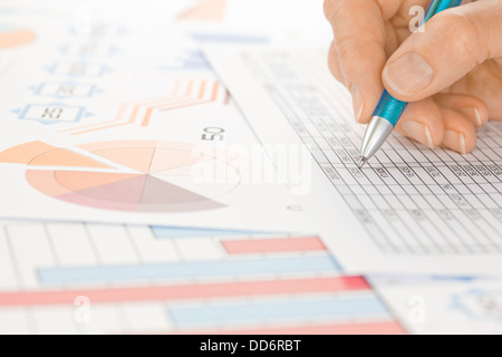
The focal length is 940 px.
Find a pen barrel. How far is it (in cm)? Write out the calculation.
Pixel: (389, 108)
Endpoints: (380, 98), (399, 117)
Apparent size = sqrt((399 - 380)^2 + (117 - 98)^2) = 27 px
Real size: about 1.0 cm
Distance from the camera = focal length * real size / apparent size = 940 * 1.0 / 27 = 34.8 cm
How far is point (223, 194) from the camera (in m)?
0.32
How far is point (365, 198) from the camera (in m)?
0.32
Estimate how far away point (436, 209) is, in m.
0.31
